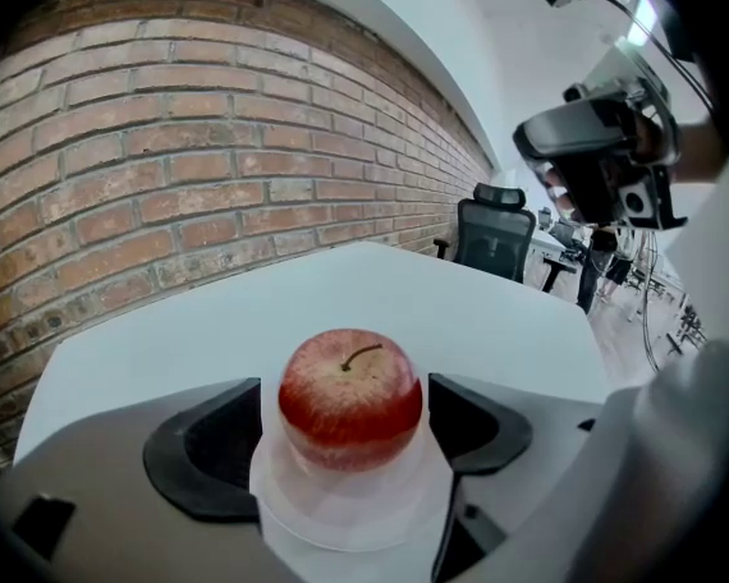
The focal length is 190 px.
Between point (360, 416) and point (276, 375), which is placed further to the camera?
point (276, 375)

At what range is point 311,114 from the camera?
33.6 cm

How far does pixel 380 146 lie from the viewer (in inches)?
20.89

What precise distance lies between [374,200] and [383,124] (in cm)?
25.4

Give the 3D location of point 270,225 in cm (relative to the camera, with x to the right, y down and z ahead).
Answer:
(-19.7, -14.1, 36.9)

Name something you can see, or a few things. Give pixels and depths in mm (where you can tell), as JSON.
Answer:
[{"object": "small translucent white plate", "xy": [325, 515]}, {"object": "brick wall", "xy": [197, 159], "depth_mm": 219}, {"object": "red apple", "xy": [349, 399], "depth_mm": 63}]

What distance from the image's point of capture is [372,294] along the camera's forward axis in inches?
12.03

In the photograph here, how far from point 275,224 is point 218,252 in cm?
13.3

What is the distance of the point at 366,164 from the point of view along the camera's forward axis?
0.514 m

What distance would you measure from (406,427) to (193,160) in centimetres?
43.1

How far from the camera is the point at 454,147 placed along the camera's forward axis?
38.71 inches

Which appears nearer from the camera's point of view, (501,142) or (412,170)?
(412,170)

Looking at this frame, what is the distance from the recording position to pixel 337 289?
1.038 ft

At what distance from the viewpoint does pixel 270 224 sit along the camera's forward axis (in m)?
0.368

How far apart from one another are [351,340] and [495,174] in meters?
3.168

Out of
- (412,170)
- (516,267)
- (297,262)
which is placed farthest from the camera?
(516,267)

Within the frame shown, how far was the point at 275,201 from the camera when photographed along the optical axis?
359 millimetres

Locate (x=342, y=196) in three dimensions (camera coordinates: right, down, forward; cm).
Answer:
(-5.8, -25.8, 48.8)
